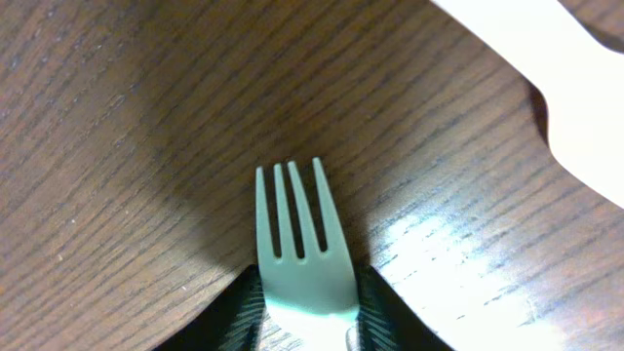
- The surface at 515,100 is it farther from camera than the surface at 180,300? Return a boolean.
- False
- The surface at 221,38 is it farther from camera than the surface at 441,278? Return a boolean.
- False
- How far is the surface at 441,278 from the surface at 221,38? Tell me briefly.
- About 8.9 centimetres, straight-line.
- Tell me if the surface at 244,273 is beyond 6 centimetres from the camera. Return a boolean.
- True
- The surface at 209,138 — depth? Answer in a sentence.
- I'd estimate 8.3 centimetres.
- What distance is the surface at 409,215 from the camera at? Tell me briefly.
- Around 8.7 centimetres.
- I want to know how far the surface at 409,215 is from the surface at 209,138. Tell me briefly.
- Straight line: 5.8 centimetres.
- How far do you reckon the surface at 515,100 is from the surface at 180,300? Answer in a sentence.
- My estimate is 11.3 centimetres.
